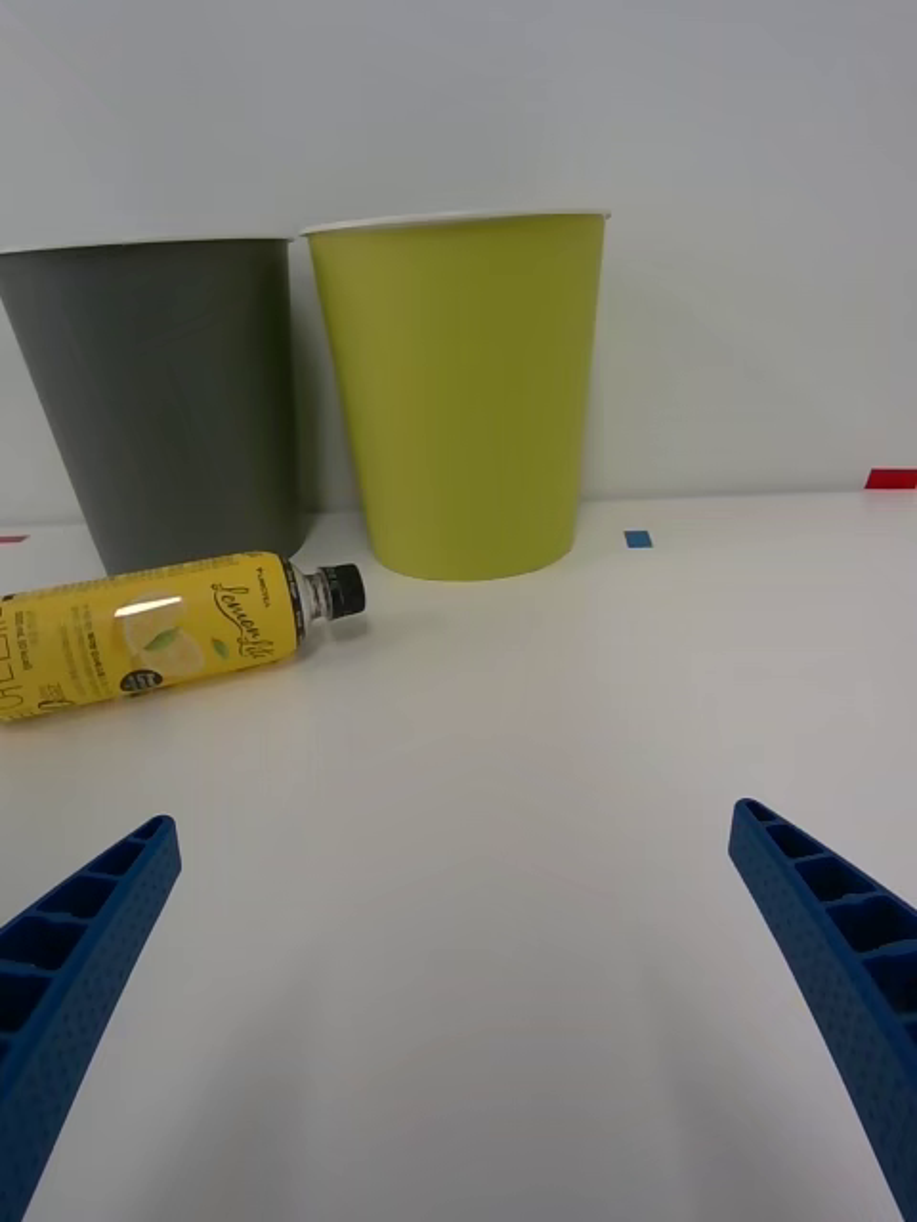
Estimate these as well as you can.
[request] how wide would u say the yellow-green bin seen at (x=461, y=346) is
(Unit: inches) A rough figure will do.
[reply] ~6 inches.
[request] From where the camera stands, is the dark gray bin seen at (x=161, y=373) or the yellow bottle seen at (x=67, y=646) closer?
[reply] The yellow bottle.
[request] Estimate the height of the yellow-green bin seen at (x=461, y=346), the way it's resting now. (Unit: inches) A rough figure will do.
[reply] ~9 inches.
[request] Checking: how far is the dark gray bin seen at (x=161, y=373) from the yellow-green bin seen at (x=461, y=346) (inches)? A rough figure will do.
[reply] ~8 inches.
